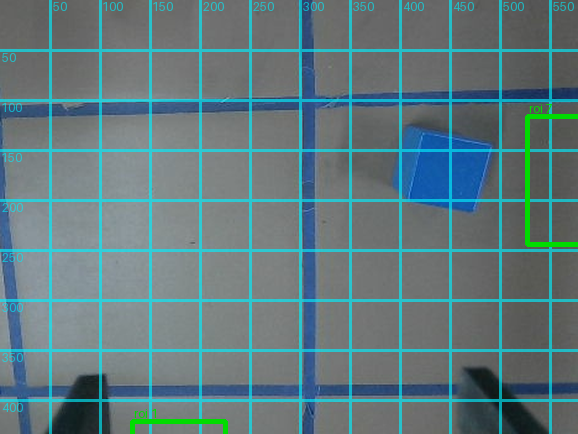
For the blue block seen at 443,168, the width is 6.3 centimeters.
